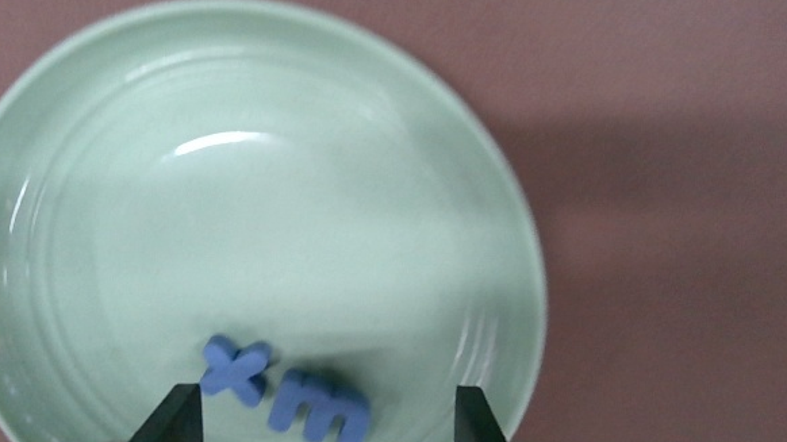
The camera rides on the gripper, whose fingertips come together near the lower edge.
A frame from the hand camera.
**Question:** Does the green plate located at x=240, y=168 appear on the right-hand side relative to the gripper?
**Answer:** nope

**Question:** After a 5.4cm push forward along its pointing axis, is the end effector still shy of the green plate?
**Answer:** nope

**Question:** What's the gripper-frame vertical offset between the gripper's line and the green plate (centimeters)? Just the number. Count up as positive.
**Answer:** +8.0

